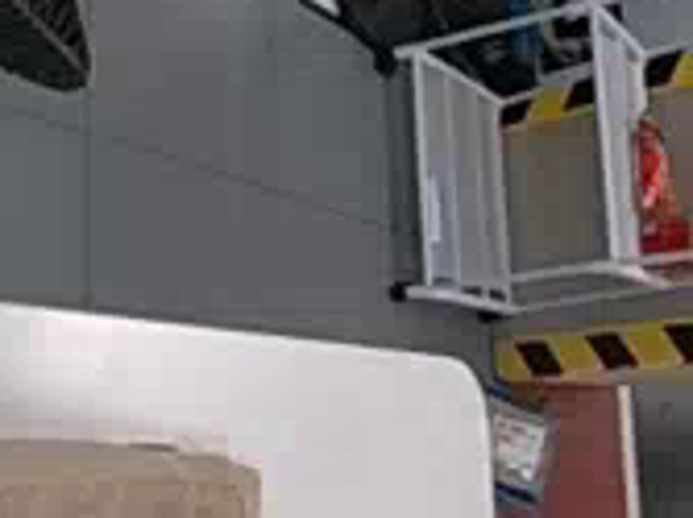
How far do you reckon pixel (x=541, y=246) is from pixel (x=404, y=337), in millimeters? 469
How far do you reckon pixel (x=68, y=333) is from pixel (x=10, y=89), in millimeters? 1050
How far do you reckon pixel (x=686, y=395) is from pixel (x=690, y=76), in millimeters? 1841
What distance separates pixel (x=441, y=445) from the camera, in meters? 0.478
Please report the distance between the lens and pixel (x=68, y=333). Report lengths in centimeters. 31.3
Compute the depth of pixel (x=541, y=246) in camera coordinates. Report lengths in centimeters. 215.3
